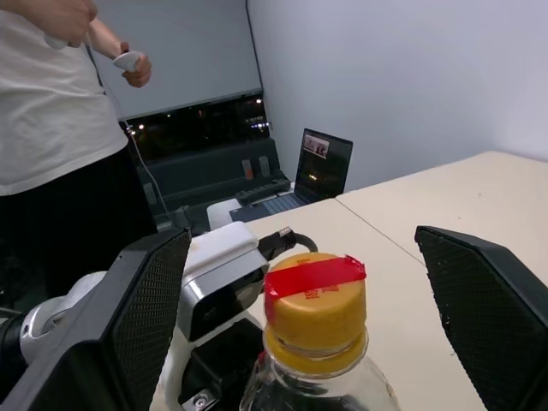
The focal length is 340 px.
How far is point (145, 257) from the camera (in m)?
0.073
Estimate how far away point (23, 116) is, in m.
0.714
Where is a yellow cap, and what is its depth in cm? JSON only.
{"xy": [324, 323], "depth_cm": 8.1}
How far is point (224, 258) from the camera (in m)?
0.145
